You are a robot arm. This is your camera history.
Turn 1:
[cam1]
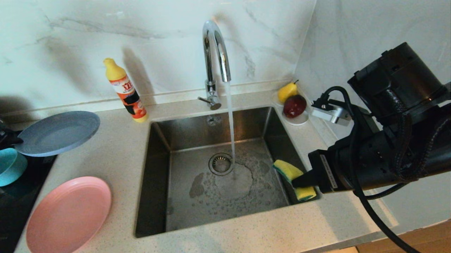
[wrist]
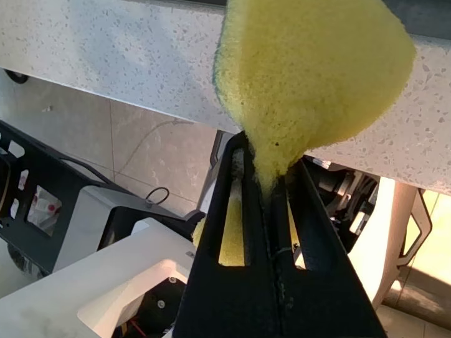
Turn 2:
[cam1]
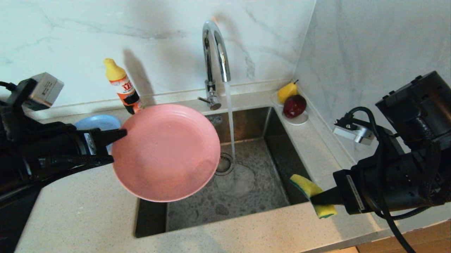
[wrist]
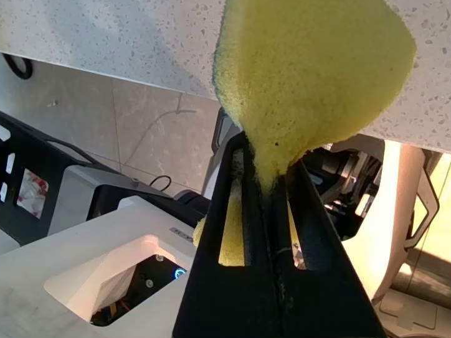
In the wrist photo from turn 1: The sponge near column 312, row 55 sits 4 in from the camera.
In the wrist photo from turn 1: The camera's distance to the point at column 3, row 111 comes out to 75 in.
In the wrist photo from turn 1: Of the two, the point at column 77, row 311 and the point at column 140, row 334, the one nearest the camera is the point at column 77, row 311.
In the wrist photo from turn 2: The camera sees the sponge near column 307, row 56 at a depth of 4 in.
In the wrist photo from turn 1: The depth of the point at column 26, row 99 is 71 in.
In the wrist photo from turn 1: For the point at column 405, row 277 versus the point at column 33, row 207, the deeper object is the point at column 405, row 277.
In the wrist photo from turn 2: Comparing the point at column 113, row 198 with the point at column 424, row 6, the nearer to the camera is the point at column 424, row 6.
